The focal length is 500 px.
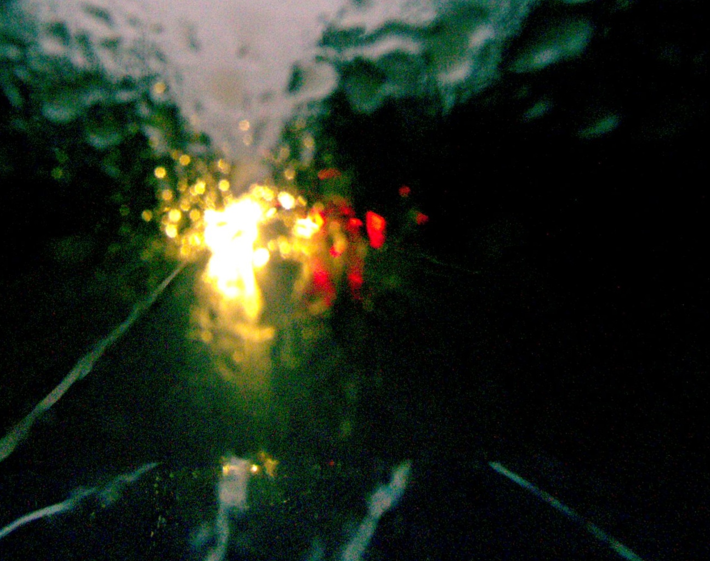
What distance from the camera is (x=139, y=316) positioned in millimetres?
7394

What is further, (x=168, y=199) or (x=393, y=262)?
(x=168, y=199)

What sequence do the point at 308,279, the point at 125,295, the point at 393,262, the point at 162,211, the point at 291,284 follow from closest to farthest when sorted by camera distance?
the point at 125,295 → the point at 291,284 → the point at 308,279 → the point at 393,262 → the point at 162,211

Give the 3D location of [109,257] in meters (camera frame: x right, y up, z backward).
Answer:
(-8.94, 0.71, -17.18)

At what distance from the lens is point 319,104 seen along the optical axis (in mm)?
68693

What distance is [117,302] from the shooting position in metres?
8.69

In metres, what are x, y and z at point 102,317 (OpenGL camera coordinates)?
(-3.96, -0.65, -7.48)

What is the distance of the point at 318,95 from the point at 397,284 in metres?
65.9

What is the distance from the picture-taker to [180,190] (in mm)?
69006

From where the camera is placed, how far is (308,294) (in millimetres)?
9326

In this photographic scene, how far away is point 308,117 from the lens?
66.8m

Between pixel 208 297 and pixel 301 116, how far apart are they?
213 feet

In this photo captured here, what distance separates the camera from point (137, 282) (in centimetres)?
1127

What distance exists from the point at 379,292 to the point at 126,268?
8.39m

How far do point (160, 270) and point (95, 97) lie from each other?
37.7 metres

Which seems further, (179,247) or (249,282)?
(179,247)

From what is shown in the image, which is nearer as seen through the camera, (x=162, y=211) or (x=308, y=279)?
(x=308, y=279)

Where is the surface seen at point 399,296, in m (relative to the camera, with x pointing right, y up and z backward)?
(0.78, -0.27, -9.47)

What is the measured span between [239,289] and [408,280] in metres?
3.42

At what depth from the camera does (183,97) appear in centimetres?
4540

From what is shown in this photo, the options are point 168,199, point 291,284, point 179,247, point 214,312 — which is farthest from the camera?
point 168,199

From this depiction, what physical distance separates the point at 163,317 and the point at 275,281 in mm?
3639

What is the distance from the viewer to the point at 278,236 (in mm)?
25172
